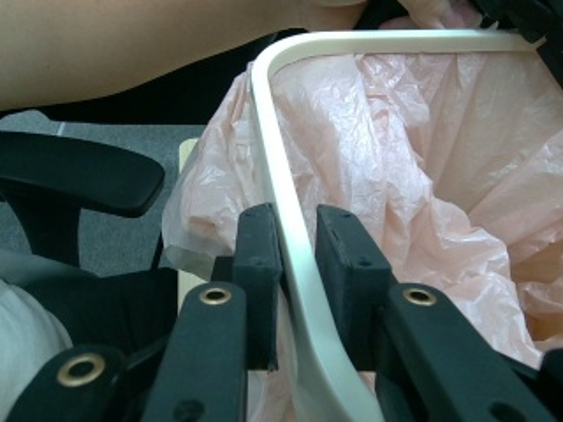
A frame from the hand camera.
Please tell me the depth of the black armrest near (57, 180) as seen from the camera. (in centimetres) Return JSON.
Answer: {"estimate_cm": 41.4}
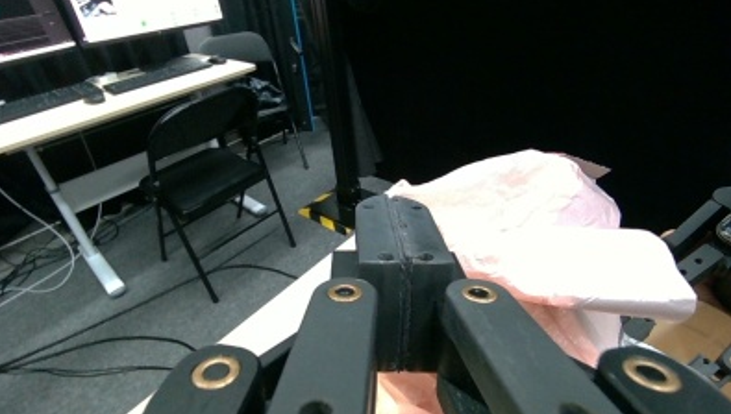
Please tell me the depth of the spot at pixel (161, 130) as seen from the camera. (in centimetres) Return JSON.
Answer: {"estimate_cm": 122.7}
